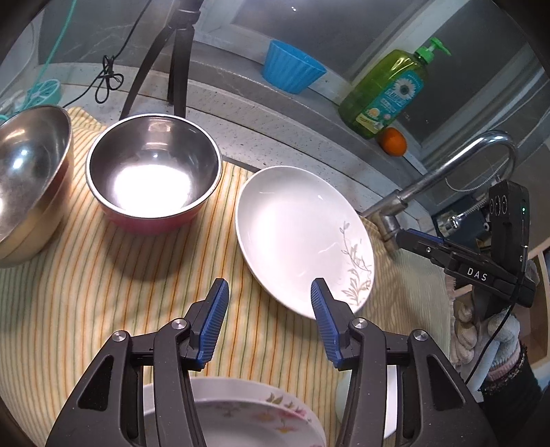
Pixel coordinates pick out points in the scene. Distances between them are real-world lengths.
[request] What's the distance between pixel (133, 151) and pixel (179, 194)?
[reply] ~6.1 centimetres
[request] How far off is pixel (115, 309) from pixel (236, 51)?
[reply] ~45.2 centimetres
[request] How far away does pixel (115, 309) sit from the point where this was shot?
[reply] ~11.8 centimetres
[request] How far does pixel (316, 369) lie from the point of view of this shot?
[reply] ~17.2 centimetres
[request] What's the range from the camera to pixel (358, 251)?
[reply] ~25.4 centimetres
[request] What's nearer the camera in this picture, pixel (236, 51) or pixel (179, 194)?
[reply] pixel (179, 194)
